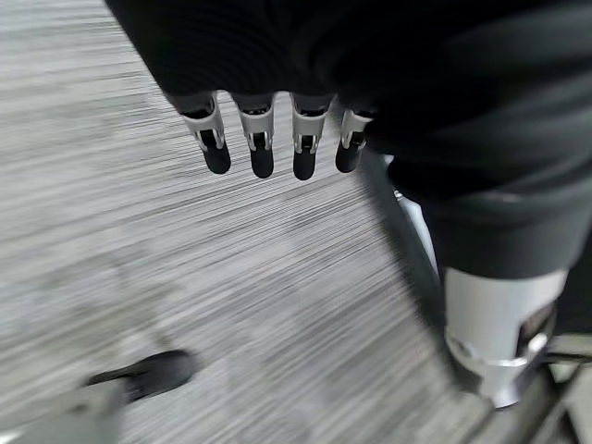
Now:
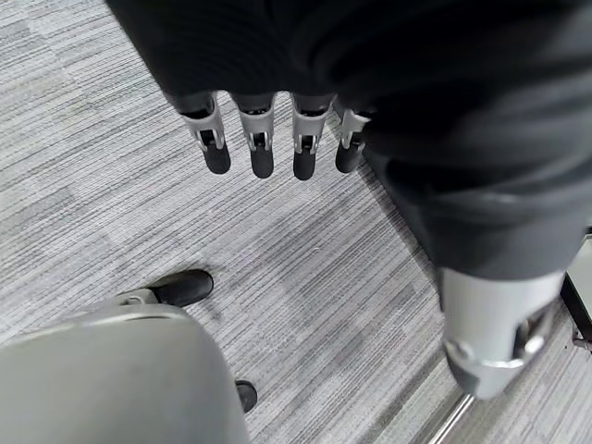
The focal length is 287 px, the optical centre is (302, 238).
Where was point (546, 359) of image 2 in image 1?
out of view
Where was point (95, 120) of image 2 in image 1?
[181, 188]
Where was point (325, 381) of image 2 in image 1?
out of view
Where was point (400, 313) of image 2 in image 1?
[416, 411]
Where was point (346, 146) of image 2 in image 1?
on the gripper
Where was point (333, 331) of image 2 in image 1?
[353, 423]
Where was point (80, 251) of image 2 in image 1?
[138, 304]
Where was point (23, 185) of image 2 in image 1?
[104, 235]
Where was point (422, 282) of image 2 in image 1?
[438, 381]
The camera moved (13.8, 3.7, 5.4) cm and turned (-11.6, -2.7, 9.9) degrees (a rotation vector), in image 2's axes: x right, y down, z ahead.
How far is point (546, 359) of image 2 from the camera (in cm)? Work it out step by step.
In image 1: out of view, so can't triangulate
Depth ≈ 89.9 cm
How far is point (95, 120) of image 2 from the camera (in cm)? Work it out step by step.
In image 1: (181, 188)
Lens distortion: small
Without the rotation = (181, 188) rotated by (11.6, 2.7, -9.9) degrees = (179, 149)
Parallax in x = 179 − 95 = 84 px
Pixels from centre = 179 − 302 = -123 px
Depth = (focal length × move right − pixels from centre × move ahead) ÷ parallax = (287 × 13.8 − (-123) × 5.4) ÷ 84 = (3960.6 − (-664.2)) ÷ 84 = 4624.8 ÷ 84 = 55.1 cm
